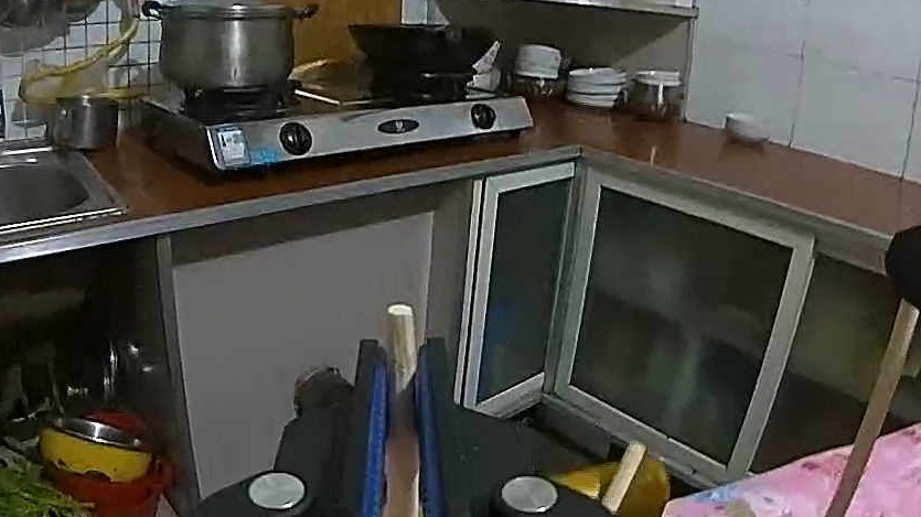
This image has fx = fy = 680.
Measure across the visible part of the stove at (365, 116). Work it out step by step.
Actual size ~ 74.8 cm
Edges: (148, 136), (526, 103)
Size in the image = sqrt((526 - 148)**2 + (136 - 103)**2) = 379 px
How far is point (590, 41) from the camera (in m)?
1.966
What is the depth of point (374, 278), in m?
1.244
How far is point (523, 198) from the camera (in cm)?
135.6
